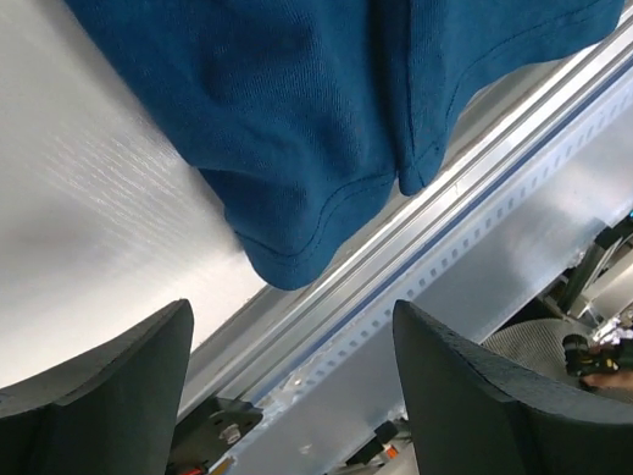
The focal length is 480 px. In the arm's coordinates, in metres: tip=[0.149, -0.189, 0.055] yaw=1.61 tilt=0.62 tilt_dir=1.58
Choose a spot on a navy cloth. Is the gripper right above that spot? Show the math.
Navy cloth: pixel (310, 81)
Where the gripper would land: (217, 223)
Error right in the picture ~ 0.024 m
Error up in the picture ~ 0.059 m
Picture right, in the arm's axes = (cos(yaw), sin(yaw)) = (cos(1.61), sin(1.61)) = (-0.039, 0.999)
Picture up, in the arm's axes = (-sin(yaw), cos(yaw)) = (-0.999, -0.039)
Move = error right * picture right + error up * picture up = 0.024 * (-0.039, 0.999) + 0.059 * (-0.999, -0.039) = (-0.060, 0.022) m
Target = tip + move = (0.149, -0.189) + (-0.060, 0.022) = (0.089, -0.167) m
Distance to move = sqrt((-0.060)**2 + 0.022**2) = 0.064 m
Lined up (within 0.02 m)? 0.064 >= 0.02, so no
